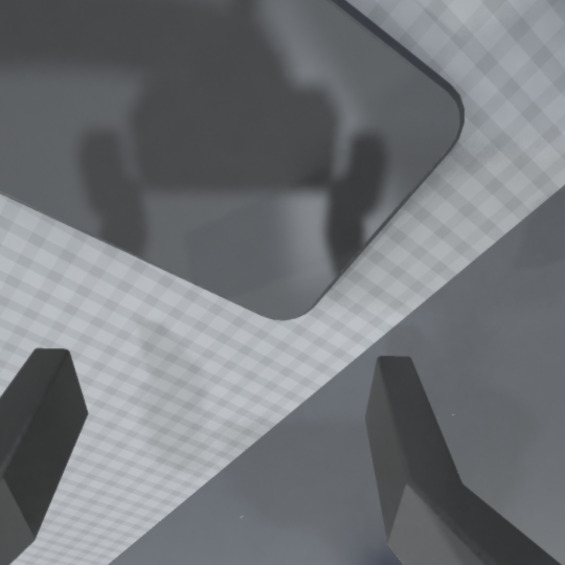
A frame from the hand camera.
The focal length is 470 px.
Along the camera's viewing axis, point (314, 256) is 4.7 inches out.
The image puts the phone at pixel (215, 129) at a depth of 3.9 inches.
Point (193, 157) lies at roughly 4.0 inches from the camera.
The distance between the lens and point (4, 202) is 4.6 inches.
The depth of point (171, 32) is 3.5 inches.
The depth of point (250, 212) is 4.4 inches.
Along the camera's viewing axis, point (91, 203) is 4.3 inches out.
